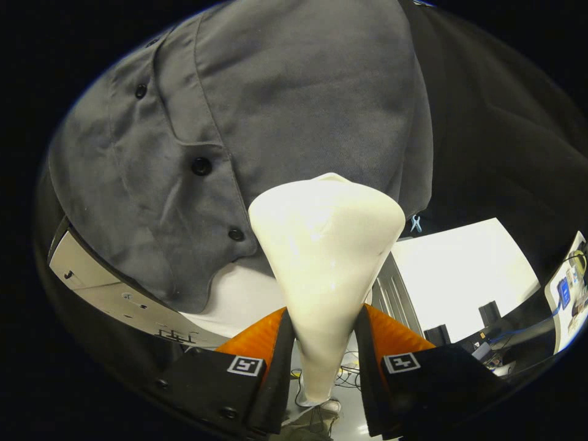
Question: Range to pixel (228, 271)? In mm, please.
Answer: Approximately 228mm.

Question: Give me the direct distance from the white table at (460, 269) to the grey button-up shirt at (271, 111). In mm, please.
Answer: Approximately 608mm.

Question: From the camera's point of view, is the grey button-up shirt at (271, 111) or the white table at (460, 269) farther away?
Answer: The white table is the farther one.

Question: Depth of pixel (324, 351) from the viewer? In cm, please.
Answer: Its depth is about 10.7cm.

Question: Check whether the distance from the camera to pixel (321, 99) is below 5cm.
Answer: no

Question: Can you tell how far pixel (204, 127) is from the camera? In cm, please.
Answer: Approximately 13.0cm.

